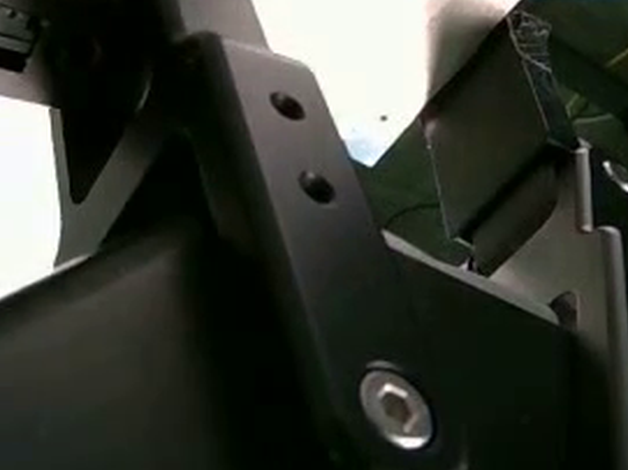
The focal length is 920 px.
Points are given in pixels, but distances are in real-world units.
Q1. Pixel <510, 394> from pixel <381, 408>, distance? Use a full sentence.
A1. The 3D distance between pixel <510, 394> and pixel <381, 408> comes to 2.5 cm.

Q2. distance from camera to pixel <425, 383>? Use a full sentence.
A2. From where the picture was taken, pixel <425, 383> is about 7.5 cm away.

Q3. Order pixel <126, 464> and pixel <510, 394> by distance to the camera: which is closest? Use a full sentence.
A3. From the camera's viewpoint, the closer of pixel <126, 464> and pixel <510, 394> is pixel <126, 464>.

Q4. Judge whether pixel <314, 424> lies more than 3.7 cm away from the camera. Reply YES or NO.
A4. YES

Q5. How far do you reckon pixel <218, 332> is from pixel <126, 464>? Use a full sentence.
A5. A string stretched from pixel <218, 332> to pixel <126, 464> would measure 1.6 cm.

Q6. Work out how far pixel <381, 408> is from the camera's viewpoint. Use a full sentence.
A6. Measured from the camera, pixel <381, 408> is 7.0 cm away.

Q7. Looking at this photo, is pixel <218, 332> or pixel <596, 72> farther from where the picture was taken? Use a full sentence.
A7. Between pixel <218, 332> and pixel <596, 72>, the greater distance from the camera belongs to pixel <596, 72>.

